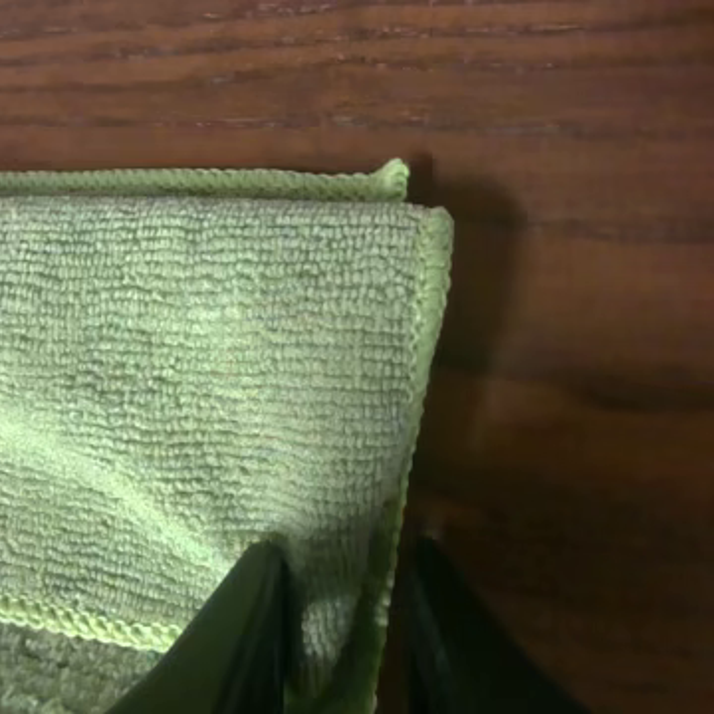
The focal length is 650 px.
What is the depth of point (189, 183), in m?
0.126
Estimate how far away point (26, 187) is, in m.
0.139
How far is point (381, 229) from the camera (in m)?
0.101
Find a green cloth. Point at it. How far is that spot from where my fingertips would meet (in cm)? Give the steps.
Where the fingertips would meet: at (330, 590), depth ≈ 9.5 cm
Green cloth: at (66, 375), depth ≈ 10.9 cm
Forward = object depth − fingertip depth = 10.9 − 9.5 = 1.4 cm
Right of the fingertips ≈ -4.5 cm
Down from the fingertips ≈ -3.1 cm
Distance = √(forward² + right² + down²) = √(1.4² + (-4.5)² + (-3.1)²) = 5.6 cm
